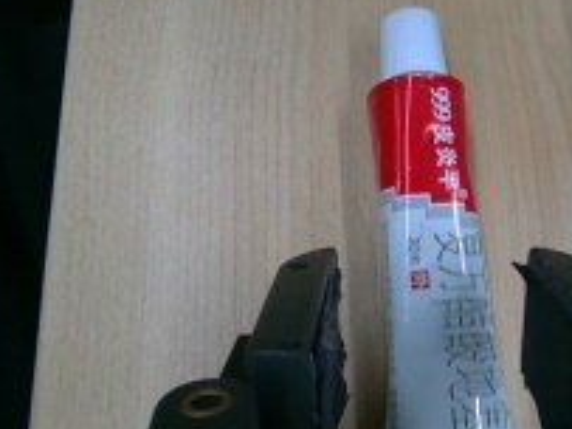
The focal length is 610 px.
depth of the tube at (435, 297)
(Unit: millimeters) Looks like 115 mm.
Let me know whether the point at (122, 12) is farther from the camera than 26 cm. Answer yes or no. no
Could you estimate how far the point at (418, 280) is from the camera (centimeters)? Maybe 11.5 cm.
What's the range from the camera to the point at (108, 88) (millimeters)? About 154 mm from the camera.
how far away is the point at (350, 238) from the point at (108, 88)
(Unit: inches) It's about 2.7 in.
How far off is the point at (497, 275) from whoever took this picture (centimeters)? I'd say 13.1 cm.
